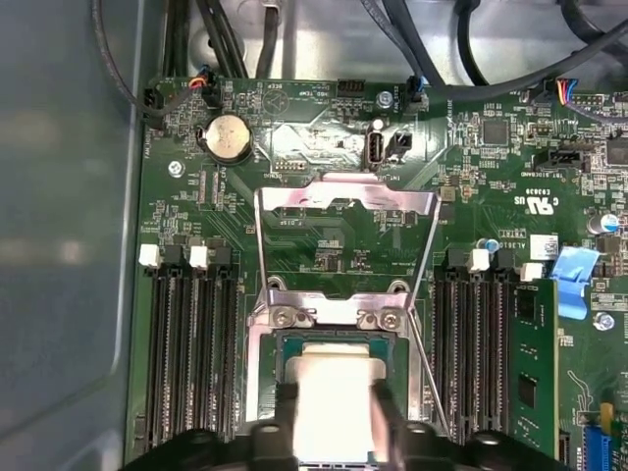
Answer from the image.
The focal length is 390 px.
the cpu cover at (280, 199) distance from viewpoint - 5 inches
the surface at (98, 52) depth value - 6 inches
camera-to-surface at (552, 382) distance - 6 inches
the surface at (223, 346) depth - 7 inches
camera range to the surface at (259, 204) - 5 inches
the surface at (201, 124) distance from viewpoint - 7 inches
more remote of the surface at (556, 38) and the surface at (520, 349) - the surface at (556, 38)
